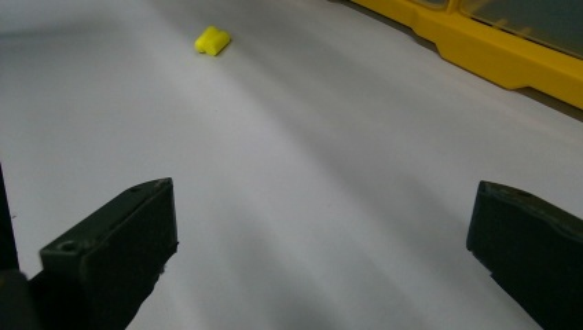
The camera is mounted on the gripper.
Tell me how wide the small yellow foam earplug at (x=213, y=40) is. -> Side to side, the width of the small yellow foam earplug at (x=213, y=40) is about 1 in.
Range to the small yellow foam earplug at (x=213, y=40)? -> The small yellow foam earplug at (x=213, y=40) lies at roughly 10 in from the camera.
